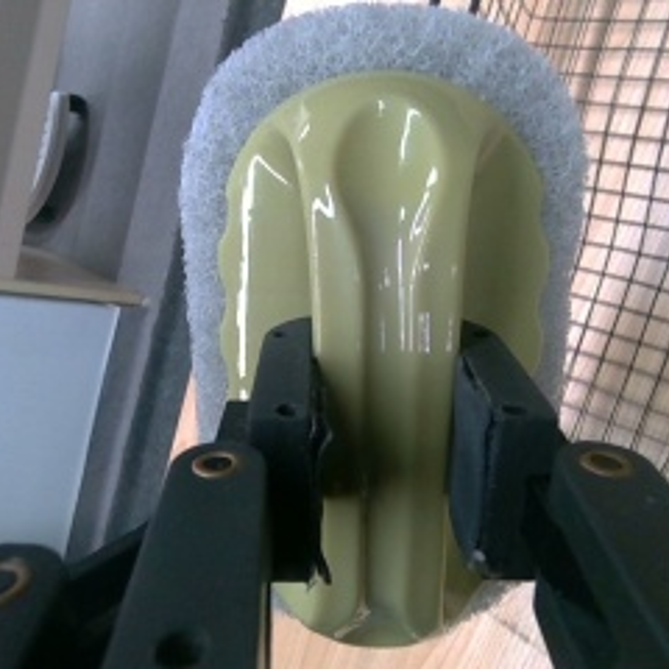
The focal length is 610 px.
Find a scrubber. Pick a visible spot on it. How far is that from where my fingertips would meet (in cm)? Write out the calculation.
Where the fingertips would meet: pixel (367, 375), depth ≈ 11.4 cm
Scrubber: pixel (386, 157), depth ≈ 8.8 cm
Ahead = object depth − fingertip depth = 8.8 − 11.4 = -2.6 cm
Right of the fingertips ≈ 0.1 cm
Down from the fingertips ≈ -3.3 cm
Straight-line distance = √(ahead² + right² + down²) = √((-2.6)² + 0.1² + (-3.3)²) = 4.2 cm
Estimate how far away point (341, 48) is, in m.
0.10
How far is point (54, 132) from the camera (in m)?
1.68
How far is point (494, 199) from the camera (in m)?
0.10
